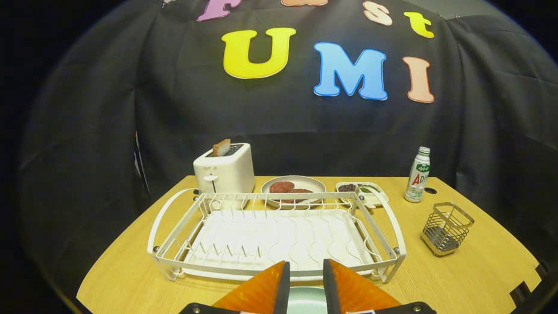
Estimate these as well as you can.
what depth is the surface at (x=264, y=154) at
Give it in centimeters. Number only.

84

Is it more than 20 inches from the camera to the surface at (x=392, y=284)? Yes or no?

No

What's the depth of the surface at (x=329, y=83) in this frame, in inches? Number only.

31

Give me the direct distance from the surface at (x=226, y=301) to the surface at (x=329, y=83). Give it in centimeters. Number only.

87

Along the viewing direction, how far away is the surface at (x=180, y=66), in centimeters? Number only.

73

